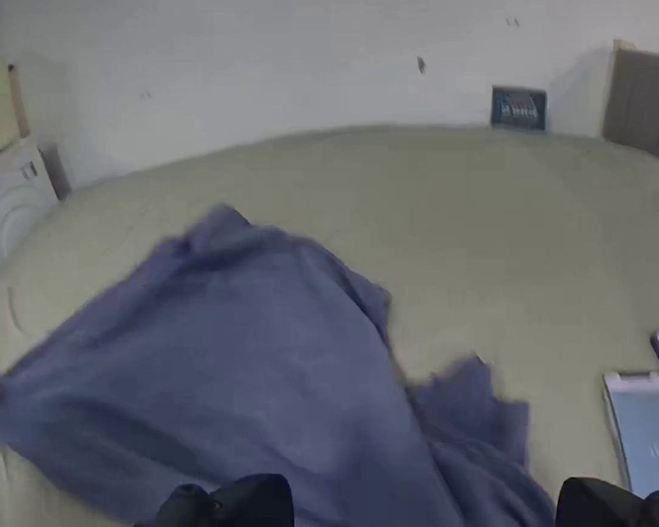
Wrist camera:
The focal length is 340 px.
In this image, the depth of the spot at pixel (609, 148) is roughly 64.0cm.
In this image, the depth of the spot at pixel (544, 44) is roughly 79.3cm.
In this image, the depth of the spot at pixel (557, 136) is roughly 77.5cm.
